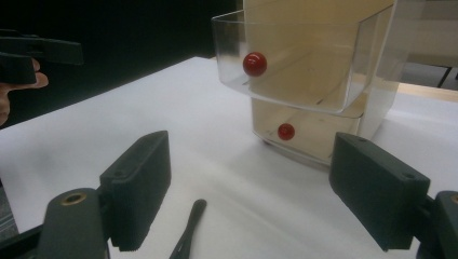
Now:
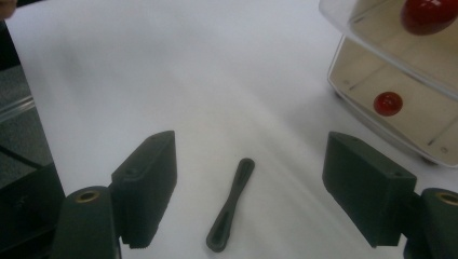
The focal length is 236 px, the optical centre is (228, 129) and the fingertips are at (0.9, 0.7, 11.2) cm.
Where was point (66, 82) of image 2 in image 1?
[39, 175]
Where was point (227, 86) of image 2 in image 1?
[180, 152]
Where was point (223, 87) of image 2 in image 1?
[177, 154]
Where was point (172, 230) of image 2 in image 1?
out of view
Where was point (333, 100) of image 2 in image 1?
[263, 147]
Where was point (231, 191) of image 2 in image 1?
[187, 225]
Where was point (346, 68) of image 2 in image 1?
[265, 122]
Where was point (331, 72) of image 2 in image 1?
[253, 126]
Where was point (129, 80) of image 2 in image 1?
[96, 163]
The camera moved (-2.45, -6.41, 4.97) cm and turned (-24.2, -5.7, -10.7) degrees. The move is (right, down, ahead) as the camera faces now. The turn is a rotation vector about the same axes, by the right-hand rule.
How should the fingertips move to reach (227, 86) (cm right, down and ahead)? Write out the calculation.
Match in image 1: (180, 152)
Lens distortion: small
With the camera's turn undone = (180, 152) rotated by (24.2, 5.7, 10.7) degrees = (208, 43)
Disparity in y = 43 - 86 = -43 px
Pixels from centre = 43 - 129 = -86 px
Depth = (focal length · move down - pixels from centre · move ahead) / disparity = (236 · (-6.41) - (-86) · 4.97) / (-43) = (-1512.76 - (-427.42)) / (-43) = -1085.34 / (-43) = 25.2 cm
Right of the camera = (x - centre x) · depth / focal length = (227 - 228) · 25.2 / 236 = -0.1 cm
Down from the camera = (y - centre y) · depth / focal length = (86 - 129) · 25.2 / 236 = -4.6 cm
From the fingertips = (right, down, depth) - fingertips = (-0.1, -4.6, 25.2) - (0.9, 0.7, 11.2) = (-1.0, -5.3, 14.0) cm
If I closed now, would that point be between the fingertips? no
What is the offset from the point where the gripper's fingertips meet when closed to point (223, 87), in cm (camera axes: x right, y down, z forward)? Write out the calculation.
Match in image 1: (177, 154)
Lens distortion: small
With the camera's turn undone = (177, 154) rotated by (24.2, 5.7, 10.7) degrees = (205, 44)
Disparity in y = 44 - 87 = -43 px
Pixels from centre = 44 - 129 = -85 px
Depth = (focal length · move down - pixels from centre · move ahead) / disparity = (236 · (-6.41) - (-85) · 4.97) / (-43) = (-1512.76 - (-422.45)) / (-43) = -1090.31 / (-43) = 25.4 cm
Right of the camera = (x - centre x) · depth / focal length = (223 - 228) · 25.4 / 236 = -0.5 cm
Down from the camera = (y - centre y) · depth / focal length = (87 - 129) · 25.4 / 236 = -4.5 cm
From the fingertips = (right, down, depth) - fingertips = (-0.5, -4.5, 25.4) - (0.9, 0.7, 11.2) = (-1.4, -5.2, 14.2) cm
If I closed now, would that point be between the fingertips? no
